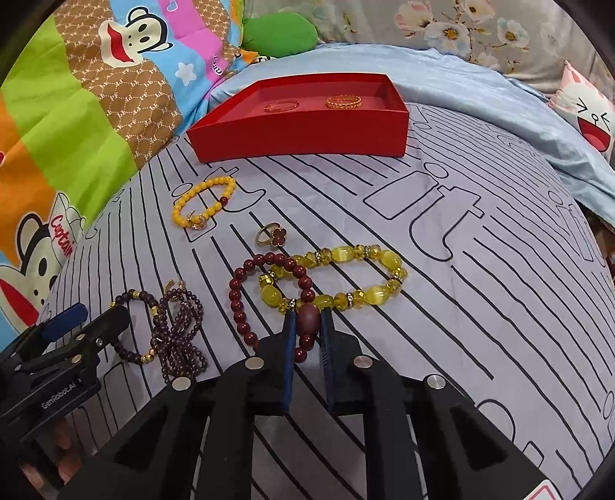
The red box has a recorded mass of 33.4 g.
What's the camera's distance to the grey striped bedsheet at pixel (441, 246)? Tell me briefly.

Close to 14.6 centimeters.

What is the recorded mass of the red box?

The recorded mass of the red box is 33.4 g.

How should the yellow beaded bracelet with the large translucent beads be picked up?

Gently, without pulling on its string.

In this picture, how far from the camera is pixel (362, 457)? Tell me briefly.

It's roughly 8.2 centimeters from the lens.

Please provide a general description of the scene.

The photograph shows a bed covered with a grey sheet patterned with dark lines, on which several beaded bracelets and a ring are laid out near a red box. Colourful patterned fabric lies to the left, and cushions and floral fabric are visible in the background. The black jaws of a gripper extend into the view from the bottom.

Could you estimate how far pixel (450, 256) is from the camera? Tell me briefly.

Around 14.0 centimeters.

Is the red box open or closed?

The red box is open at the top.

